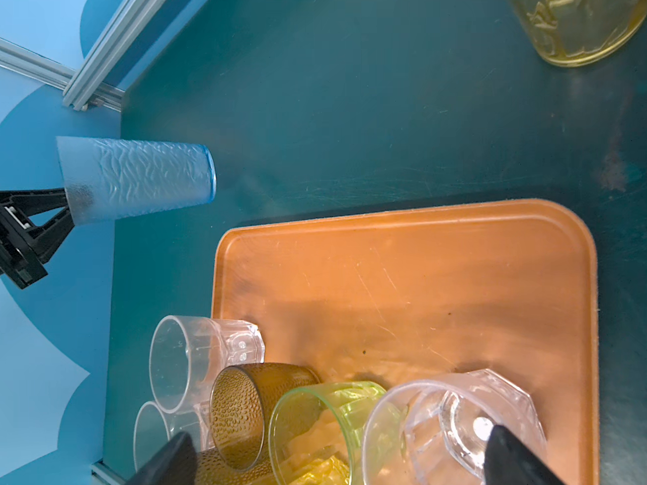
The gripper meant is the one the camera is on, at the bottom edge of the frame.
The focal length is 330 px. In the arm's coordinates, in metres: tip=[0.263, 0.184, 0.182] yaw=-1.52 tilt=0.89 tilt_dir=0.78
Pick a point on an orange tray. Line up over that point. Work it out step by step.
Orange tray: at (390, 299)
Where the gripper would land: (484, 370)
Error right in the image: about -0.072 m
Error up in the image: about 0.046 m
Image right, in the arm's axes = (cos(yaw), sin(yaw)) = (cos(-1.52), sin(-1.52)) = (0.051, -0.999)
Image up, in the arm's axes = (-sin(yaw), cos(yaw)) = (0.999, 0.051)
Move = error right * image right + error up * image up = -0.072 * (0.051, -0.999) + 0.046 * (0.999, 0.051) = (0.042, 0.074) m
Target = tip + move = (0.263, 0.184) + (0.042, 0.074) = (0.305, 0.258) m
Distance to move = sqrt(0.042^2 + 0.074^2) = 0.085 m
Lined up before moving (within 0.02 m)? 0.085 >= 0.02, so no
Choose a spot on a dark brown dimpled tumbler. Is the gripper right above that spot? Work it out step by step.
Dark brown dimpled tumbler: at (248, 389)
Where the gripper would land: (484, 370)
Error right in the image: about -0.165 m
Error up in the image: about -0.023 m
Image right, in the arm's axes = (cos(yaw), sin(yaw)) = (cos(-1.52), sin(-1.52)) = (0.051, -0.999)
Image up, in the arm's axes = (-sin(yaw), cos(yaw)) = (0.999, 0.051)
Move = error right * image right + error up * image up = -0.165 * (0.051, -0.999) + (-0.023) * (0.999, 0.051) = (-0.031, 0.164) m
Target = tip + move = (0.263, 0.184) + (-0.031, 0.164) = (0.232, 0.348) m
Distance to move = sqrt((-0.031)^2 + 0.164^2) = 0.167 m
Lined up (within 0.02 m)? 0.167 >= 0.02, so no
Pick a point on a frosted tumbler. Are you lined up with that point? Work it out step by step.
Frosted tumbler: at (123, 177)
Where the gripper would land: (484, 370)
Error right in the image: about -0.303 m
Error up in the image: about 0.162 m
Image right, in the arm's axes = (cos(yaw), sin(yaw)) = (cos(-1.52), sin(-1.52)) = (0.051, -0.999)
Image up, in the arm's axes = (-sin(yaw), cos(yaw)) = (0.999, 0.051)
Move = error right * image right + error up * image up = -0.303 * (0.051, -0.999) + 0.162 * (0.999, 0.051) = (0.146, 0.311) m
Target = tip + move = (0.263, 0.184) + (0.146, 0.311) = (0.409, 0.495) m
Distance to move = sqrt(0.146^2 + 0.311^2) = 0.344 m
Lined up (within 0.02 m)? 0.344 >= 0.02, so no
